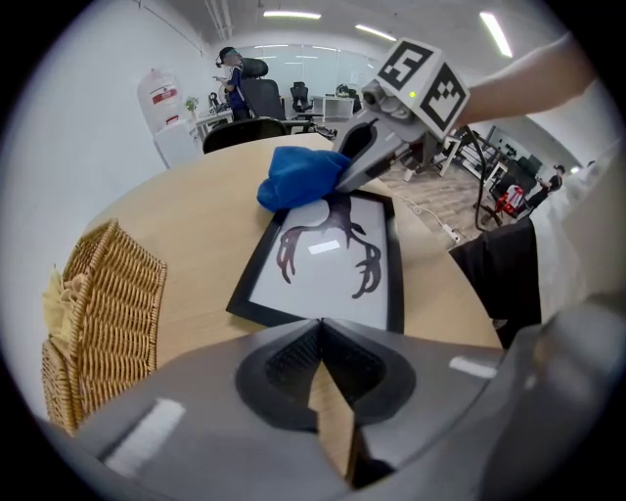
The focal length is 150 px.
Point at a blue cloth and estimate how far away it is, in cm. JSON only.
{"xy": [298, 177], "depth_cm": 15.5}
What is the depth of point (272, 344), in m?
0.068
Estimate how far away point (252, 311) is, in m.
0.115
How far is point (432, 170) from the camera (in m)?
2.032
